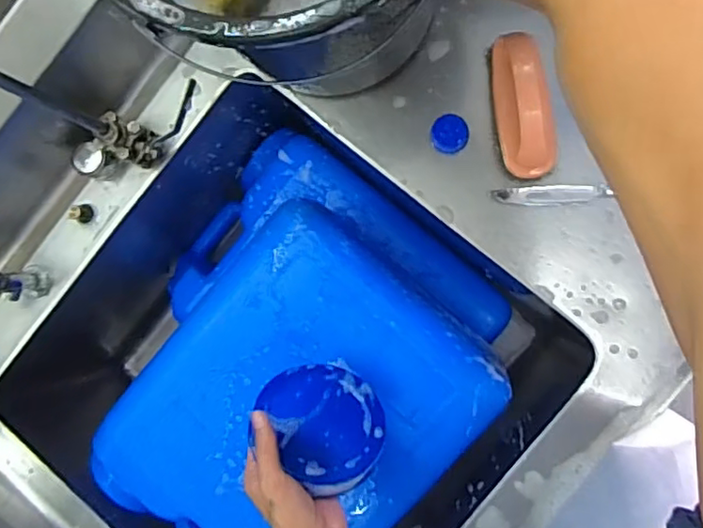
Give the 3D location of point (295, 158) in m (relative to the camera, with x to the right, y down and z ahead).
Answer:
(-0.075, -0.142, 0.801)

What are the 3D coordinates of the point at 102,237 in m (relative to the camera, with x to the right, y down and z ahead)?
(-0.286, -0.031, 0.689)

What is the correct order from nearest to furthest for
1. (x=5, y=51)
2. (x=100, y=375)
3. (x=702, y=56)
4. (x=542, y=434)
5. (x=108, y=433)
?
(x=702, y=56), (x=5, y=51), (x=542, y=434), (x=108, y=433), (x=100, y=375)

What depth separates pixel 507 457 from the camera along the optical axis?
64.4cm

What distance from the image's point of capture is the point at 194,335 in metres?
0.656

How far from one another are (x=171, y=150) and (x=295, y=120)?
8.83 inches

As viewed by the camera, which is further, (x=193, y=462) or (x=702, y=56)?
(x=193, y=462)

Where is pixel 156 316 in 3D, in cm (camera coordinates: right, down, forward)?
(-32.0, 8.5, 98.4)

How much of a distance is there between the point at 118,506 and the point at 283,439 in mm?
307

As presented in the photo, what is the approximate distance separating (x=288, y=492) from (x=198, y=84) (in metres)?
0.433

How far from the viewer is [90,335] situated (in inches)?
36.54

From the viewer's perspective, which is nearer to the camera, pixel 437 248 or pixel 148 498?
pixel 148 498

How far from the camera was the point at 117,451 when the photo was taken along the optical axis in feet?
2.225

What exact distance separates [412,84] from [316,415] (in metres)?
0.359

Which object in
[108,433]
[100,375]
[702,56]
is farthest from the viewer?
[100,375]

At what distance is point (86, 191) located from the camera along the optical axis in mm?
685

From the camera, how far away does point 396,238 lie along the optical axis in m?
0.781

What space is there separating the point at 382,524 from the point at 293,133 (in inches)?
20.38

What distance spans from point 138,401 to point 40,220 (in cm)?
23.7

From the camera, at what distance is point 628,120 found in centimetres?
22.6

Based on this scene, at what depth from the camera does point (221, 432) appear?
637mm

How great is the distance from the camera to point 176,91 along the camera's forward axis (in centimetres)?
68.9

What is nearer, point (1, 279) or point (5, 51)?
point (5, 51)
